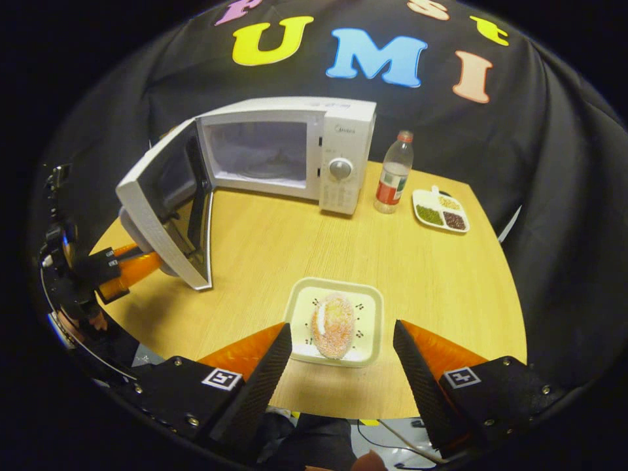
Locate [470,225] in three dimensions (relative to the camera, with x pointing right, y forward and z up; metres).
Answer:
(0.423, 0.454, 0.035)

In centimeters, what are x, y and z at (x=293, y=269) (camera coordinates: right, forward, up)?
(-3.7, 36.4, -6.7)

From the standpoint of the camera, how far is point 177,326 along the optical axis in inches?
10.67

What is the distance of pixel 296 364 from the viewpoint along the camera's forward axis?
0.243 m

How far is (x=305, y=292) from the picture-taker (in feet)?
1.088

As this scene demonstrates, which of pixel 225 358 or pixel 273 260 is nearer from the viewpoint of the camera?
pixel 225 358

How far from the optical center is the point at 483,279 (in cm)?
33.1

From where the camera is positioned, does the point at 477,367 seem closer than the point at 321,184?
Yes

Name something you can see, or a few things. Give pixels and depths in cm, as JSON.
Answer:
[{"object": "divided snack tray", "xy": [441, 210], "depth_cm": 47.4}, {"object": "pale square plate", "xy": [367, 314], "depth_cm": 29.9}, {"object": "doughnut", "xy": [333, 326], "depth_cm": 26.0}, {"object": "microwave", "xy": [288, 154], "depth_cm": 44.4}, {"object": "bottle", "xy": [395, 174], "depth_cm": 39.5}]

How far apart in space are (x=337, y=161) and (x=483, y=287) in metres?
0.413

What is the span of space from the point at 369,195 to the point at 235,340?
48.2cm

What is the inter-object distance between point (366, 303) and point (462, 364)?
25.2cm

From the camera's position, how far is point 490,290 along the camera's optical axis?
30.9 cm

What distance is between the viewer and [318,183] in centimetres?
44.5

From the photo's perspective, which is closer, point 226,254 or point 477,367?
point 477,367

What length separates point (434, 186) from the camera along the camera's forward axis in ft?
1.845

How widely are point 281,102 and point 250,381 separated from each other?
0.560 metres

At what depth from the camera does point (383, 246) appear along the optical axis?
1.321ft
